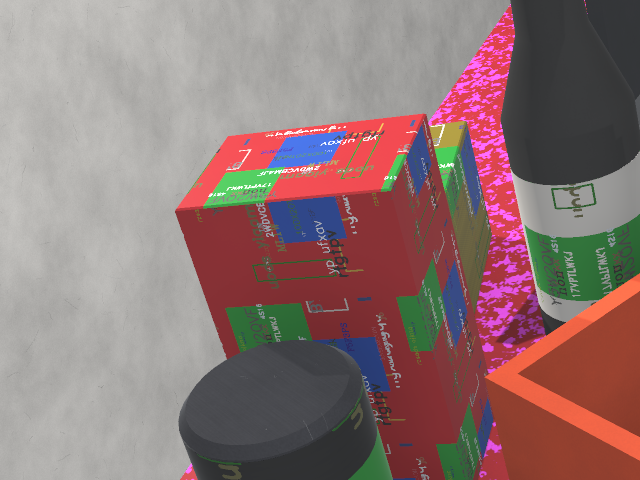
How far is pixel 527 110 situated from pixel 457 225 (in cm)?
13.9

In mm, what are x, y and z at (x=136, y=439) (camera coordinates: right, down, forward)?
(-140, 152, 1016)

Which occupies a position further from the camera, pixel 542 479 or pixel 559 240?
pixel 559 240

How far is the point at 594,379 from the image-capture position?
0.570 meters

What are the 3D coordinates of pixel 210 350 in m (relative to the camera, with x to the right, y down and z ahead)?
(-0.092, 0.092, 1.112)

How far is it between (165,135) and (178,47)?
75mm

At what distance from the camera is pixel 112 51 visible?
3.263 ft

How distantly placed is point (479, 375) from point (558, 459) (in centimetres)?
10.1

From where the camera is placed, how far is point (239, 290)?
0.567 m

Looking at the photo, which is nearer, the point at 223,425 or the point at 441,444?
the point at 223,425

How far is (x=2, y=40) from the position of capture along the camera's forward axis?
88.5cm

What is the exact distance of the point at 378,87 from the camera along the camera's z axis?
4.650 feet

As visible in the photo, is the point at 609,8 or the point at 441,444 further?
the point at 609,8

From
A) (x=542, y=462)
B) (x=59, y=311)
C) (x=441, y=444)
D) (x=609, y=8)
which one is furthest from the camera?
(x=59, y=311)

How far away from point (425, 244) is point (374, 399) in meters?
0.073

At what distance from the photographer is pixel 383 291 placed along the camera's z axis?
0.546 metres

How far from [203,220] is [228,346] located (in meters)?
0.065

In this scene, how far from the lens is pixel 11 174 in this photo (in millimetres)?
892

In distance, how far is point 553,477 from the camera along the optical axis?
538 mm

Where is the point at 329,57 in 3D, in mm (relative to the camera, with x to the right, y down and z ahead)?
(9, -180, 1315)

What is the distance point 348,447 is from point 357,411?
0.014 m

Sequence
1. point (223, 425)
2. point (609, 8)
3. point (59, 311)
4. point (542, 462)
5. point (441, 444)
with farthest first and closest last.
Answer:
point (59, 311)
point (609, 8)
point (441, 444)
point (542, 462)
point (223, 425)

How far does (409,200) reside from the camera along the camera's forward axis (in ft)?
1.777
